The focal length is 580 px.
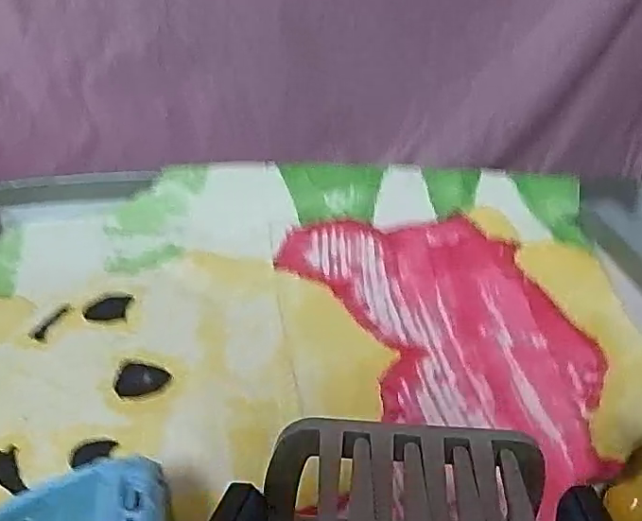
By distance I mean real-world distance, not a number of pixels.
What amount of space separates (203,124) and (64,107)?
0.698ft

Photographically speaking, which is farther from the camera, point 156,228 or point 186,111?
point 186,111

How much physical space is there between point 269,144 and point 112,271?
2.174ft

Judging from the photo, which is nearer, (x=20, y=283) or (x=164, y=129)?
(x=20, y=283)

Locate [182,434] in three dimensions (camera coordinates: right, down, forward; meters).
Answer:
(-0.049, 0.058, 0.191)

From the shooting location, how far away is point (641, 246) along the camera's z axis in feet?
4.297

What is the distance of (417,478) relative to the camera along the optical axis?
3.96 inches

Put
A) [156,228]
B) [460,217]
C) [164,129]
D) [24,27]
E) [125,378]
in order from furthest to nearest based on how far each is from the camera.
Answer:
[164,129] > [24,27] > [460,217] > [156,228] > [125,378]

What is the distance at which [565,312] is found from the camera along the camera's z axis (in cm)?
27.4

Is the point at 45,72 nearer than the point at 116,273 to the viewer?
No

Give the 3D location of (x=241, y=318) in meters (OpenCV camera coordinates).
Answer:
(-0.034, 0.024, 0.247)

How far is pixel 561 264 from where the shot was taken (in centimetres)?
29.7

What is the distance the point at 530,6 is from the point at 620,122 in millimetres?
317

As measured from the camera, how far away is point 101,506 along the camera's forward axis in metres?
0.122

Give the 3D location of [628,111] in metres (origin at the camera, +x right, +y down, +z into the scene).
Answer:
(0.574, -0.308, 0.984)

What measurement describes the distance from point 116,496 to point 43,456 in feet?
0.231

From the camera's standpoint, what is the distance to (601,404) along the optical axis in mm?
224

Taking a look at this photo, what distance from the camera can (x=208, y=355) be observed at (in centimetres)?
22.7

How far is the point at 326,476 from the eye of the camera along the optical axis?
3.91 inches

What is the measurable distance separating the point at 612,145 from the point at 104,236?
3.367 ft

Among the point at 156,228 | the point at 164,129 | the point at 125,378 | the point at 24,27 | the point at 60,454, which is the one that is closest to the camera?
the point at 60,454

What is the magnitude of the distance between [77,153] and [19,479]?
2.253 feet

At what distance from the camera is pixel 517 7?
852 millimetres
